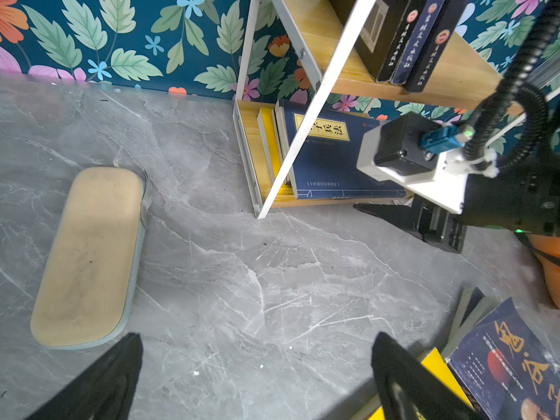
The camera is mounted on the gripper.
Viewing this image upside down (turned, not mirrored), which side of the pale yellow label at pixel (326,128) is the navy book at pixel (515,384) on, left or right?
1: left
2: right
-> 1
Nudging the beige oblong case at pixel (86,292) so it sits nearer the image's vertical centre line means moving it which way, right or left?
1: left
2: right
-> 2
